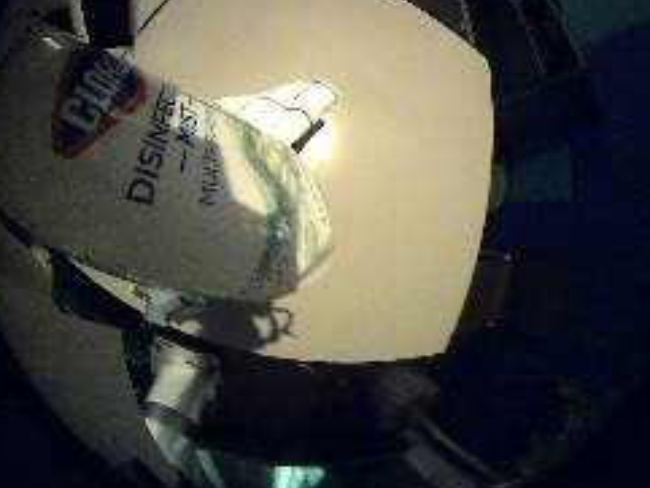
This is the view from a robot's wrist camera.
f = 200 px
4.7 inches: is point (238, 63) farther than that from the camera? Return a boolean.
true
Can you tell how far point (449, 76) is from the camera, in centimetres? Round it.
approx. 31 centimetres
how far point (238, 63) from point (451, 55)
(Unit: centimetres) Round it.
approx. 51 centimetres
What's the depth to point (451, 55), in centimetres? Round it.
approx. 30 centimetres
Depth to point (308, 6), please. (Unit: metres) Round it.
approx. 0.21 metres
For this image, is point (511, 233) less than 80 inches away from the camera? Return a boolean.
true
